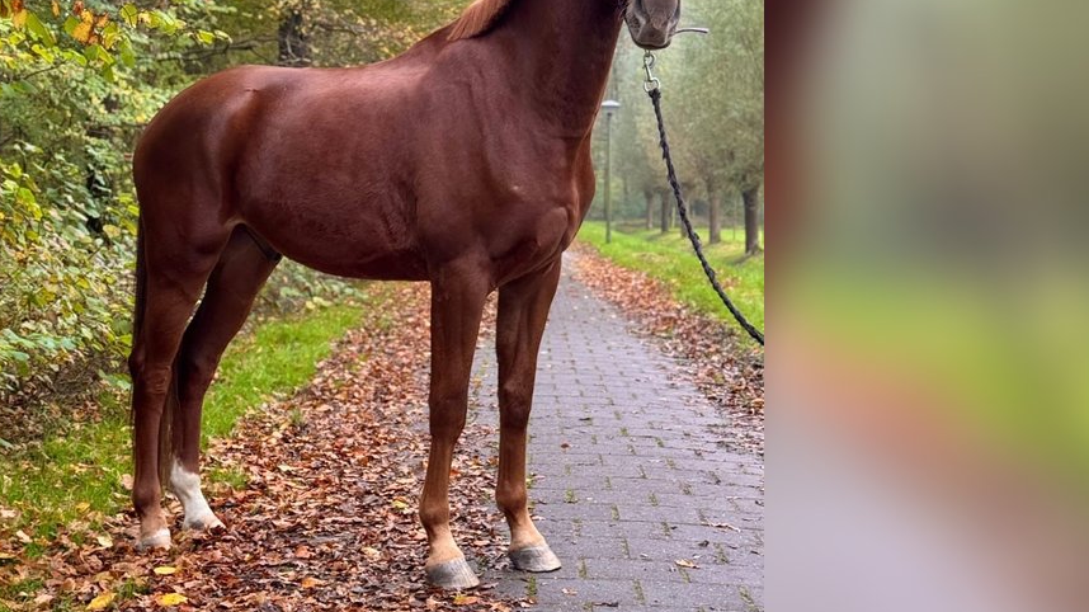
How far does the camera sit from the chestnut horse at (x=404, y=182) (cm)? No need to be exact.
319 cm
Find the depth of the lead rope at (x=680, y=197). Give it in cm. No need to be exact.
259 cm
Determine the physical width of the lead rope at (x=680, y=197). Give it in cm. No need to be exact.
2 cm
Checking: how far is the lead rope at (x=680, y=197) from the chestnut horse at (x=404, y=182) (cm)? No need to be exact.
82 cm
